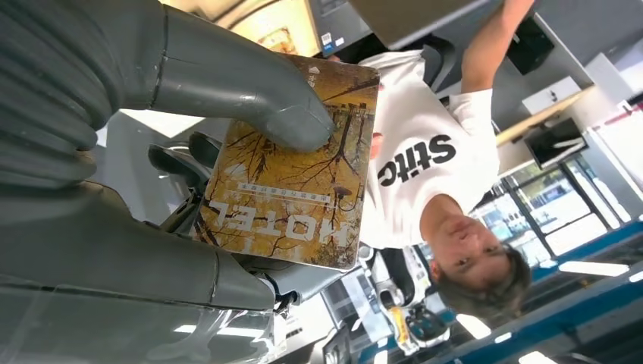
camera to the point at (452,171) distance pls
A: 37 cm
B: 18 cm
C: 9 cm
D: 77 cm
D: 77 cm
